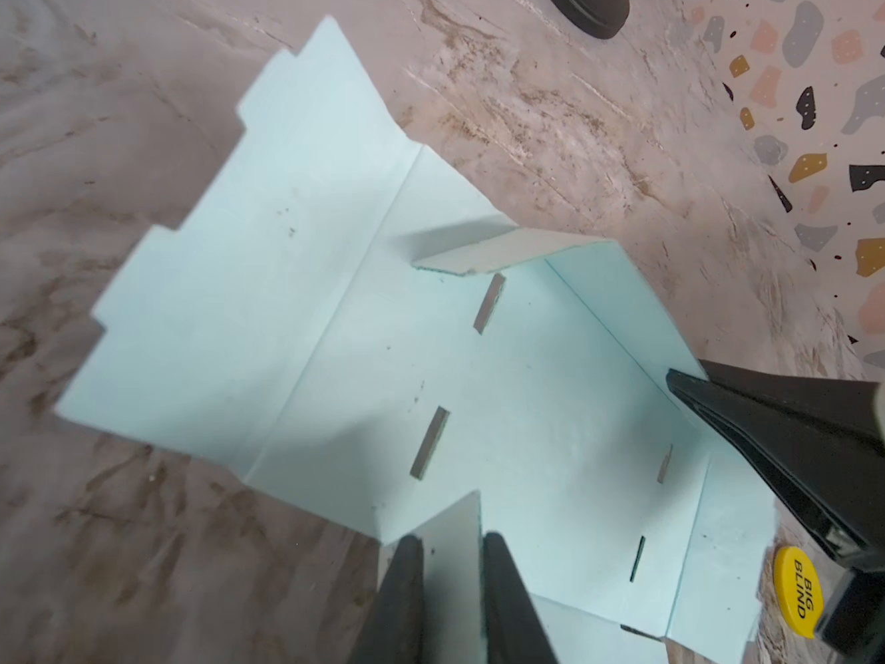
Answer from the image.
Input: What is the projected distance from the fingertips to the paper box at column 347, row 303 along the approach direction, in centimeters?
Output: Roughly 5.7 centimeters ahead of the tips.
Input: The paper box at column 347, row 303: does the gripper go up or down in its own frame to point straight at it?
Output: For pointing at the paper box at column 347, row 303, the required vertical shift in the gripper's own frame is up.
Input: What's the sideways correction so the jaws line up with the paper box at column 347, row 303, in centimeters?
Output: Roughly 2.9 centimeters left for the paper box at column 347, row 303.
